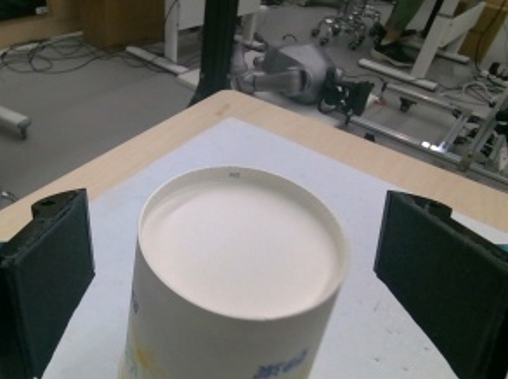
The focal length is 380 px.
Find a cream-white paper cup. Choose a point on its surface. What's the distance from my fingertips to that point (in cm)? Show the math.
Where the fingertips would meet: at (233, 232), depth ≈ 11.4 cm
Cream-white paper cup: at (243, 255), depth ≈ 9.5 cm
Ahead = object depth - fingertip depth = 9.5 - 11.4 = -1.9 cm
Right of the fingertips ≈ 0.1 cm
Down from the fingertips ≈ 0.5 cm
Distance = √(ahead² + right² + down²) = √((-1.9)² + 0.1² + 0.5²) = 2.0 cm
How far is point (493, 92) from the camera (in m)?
2.25
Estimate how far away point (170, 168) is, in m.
0.42
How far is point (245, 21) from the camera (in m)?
2.58
